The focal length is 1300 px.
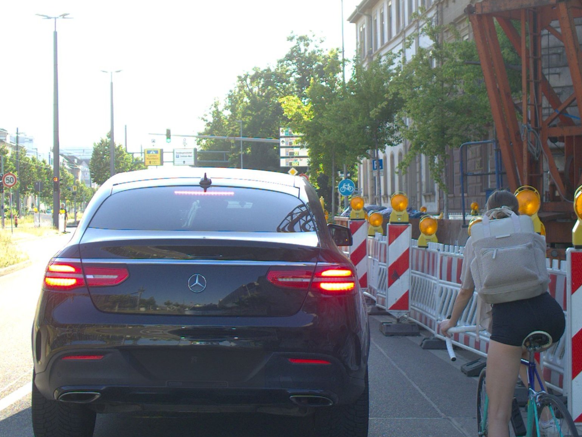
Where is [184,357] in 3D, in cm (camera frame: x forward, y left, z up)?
(697, 58, -74)

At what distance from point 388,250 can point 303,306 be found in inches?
431

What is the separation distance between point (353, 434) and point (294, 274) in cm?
115

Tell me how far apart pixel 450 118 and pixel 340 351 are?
78.7 feet

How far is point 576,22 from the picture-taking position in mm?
14660

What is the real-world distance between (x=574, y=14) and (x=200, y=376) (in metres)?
9.06

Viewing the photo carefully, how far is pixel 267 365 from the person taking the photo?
22.9 feet

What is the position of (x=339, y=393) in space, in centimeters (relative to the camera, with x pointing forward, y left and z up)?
(712, -27, -95)

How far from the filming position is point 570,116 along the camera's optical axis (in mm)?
16105

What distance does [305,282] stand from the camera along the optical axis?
7132 millimetres

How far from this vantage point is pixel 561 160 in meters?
16.1

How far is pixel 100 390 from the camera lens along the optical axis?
6964 millimetres

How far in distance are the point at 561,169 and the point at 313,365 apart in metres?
9.65

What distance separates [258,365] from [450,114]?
956 inches

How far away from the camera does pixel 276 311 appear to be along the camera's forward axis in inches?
274

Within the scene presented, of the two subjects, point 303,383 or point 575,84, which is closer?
point 303,383

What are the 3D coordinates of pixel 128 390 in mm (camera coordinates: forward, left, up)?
(6994, 879, -921)

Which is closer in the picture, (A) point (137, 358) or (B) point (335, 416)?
(A) point (137, 358)

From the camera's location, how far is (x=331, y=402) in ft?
23.2

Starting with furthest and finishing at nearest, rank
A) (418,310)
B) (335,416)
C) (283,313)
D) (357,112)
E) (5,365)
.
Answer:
1. (357,112)
2. (418,310)
3. (5,365)
4. (335,416)
5. (283,313)

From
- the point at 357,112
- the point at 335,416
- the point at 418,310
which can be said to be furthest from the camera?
the point at 357,112

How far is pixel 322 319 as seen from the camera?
6974mm

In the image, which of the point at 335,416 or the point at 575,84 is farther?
the point at 575,84
